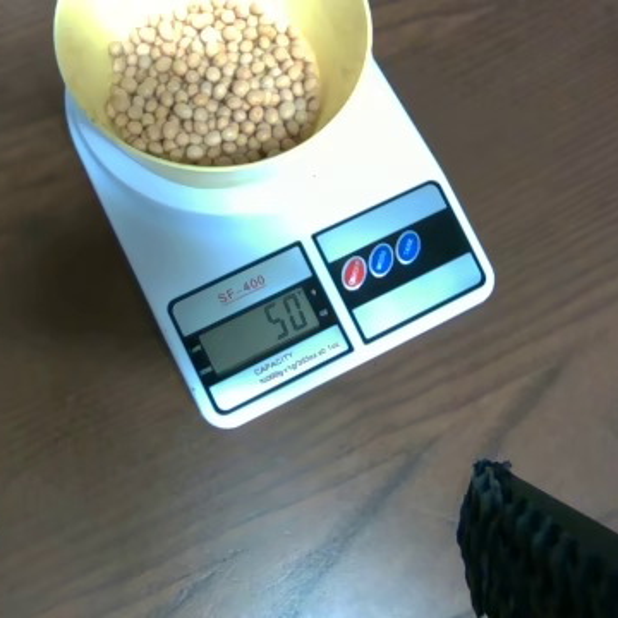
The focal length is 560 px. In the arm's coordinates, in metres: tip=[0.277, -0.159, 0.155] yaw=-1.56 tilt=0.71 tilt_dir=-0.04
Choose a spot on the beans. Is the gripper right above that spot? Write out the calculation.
Beans: at (210, 78)
Where the gripper would land: (210, 475)
Error right in the image ≈ -0.003 m
Error up in the image ≈ 0.165 m
Image right, in the arm's axes = (cos(yaw), sin(yaw)) = (cos(-1.56), sin(-1.56)) = (0.011, -1.000)
Image up, in the arm's axes = (-sin(yaw), cos(yaw)) = (1.000, 0.011)
Move = error right × image right + error up × image up = -0.003 × (0.011, -1.000) + 0.165 × (1.000, 0.011) = (0.165, 0.005) m
New position = tip + move = (0.277, -0.159) + (0.165, 0.005) = (0.442, -0.154) m
Length of the move = √(0.165² + 0.005²) = 0.165 m
Lined up (within 0.02 m)? 0.165 ≥ 0.02, so no
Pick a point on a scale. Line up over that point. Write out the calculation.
Scale: at (158, 258)
Where the gripper would land: (210, 475)
Error right in the image ≈ -0.025 m
Error up in the image ≈ 0.094 m
Image right, in the arm's axes = (cos(yaw), sin(yaw)) = (cos(-1.56), sin(-1.56)) = (0.011, -1.000)
Image up, in the arm's axes = (-sin(yaw), cos(yaw)) = (1.000, 0.011)
Move = error right × image right + error up × image up = -0.025 × (0.011, -1.000) + 0.094 × (1.000, 0.011) = (0.094, 0.026) m
New position = tip + move = (0.277, -0.159) + (0.094, 0.026) = (0.371, -0.133) m
Length of the move = √(0.094² + 0.026²) = 0.098 m
Lined up before moving (within 0.02 m)? 0.098 ≥ 0.02, so no
